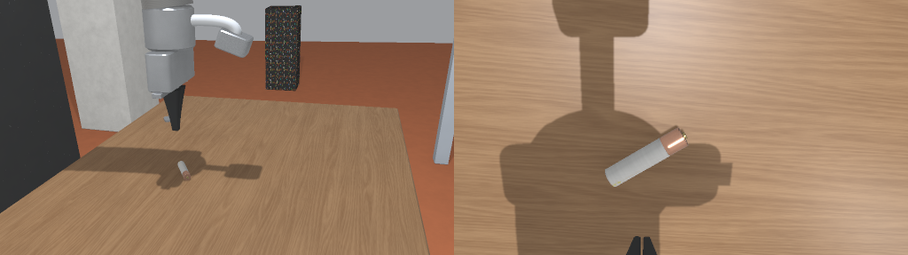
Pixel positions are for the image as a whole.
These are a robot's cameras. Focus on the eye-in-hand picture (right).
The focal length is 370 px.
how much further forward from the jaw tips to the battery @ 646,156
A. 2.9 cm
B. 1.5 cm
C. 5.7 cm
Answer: C.
